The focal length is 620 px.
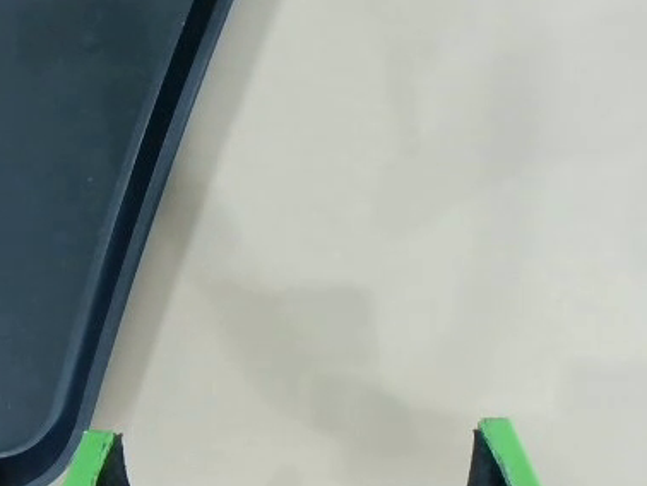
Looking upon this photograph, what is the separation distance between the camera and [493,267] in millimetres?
214

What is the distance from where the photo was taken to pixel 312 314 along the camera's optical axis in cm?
21.4

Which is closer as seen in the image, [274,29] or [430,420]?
[274,29]

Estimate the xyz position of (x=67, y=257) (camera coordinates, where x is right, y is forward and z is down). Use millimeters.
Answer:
(-89, 205, 5)

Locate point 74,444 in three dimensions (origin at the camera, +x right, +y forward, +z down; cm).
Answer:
(-9.0, 20.4, 7.3)

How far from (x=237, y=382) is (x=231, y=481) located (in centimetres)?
4.2

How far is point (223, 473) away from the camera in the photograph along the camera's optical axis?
0.727 ft

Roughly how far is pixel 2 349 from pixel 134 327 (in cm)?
5.4

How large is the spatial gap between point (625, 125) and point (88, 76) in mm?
192

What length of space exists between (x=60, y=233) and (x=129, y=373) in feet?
0.185

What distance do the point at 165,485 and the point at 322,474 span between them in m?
0.061

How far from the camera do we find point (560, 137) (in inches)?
8.21

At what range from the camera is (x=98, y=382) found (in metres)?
0.203

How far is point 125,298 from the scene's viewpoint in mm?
199

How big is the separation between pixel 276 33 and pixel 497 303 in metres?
0.121

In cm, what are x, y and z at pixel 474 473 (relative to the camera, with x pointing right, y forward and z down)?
(3.5, 13.2, 5.2)

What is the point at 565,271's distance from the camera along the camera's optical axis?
0.216m

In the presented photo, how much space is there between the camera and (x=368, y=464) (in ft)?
0.734

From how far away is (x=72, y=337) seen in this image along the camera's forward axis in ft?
0.685
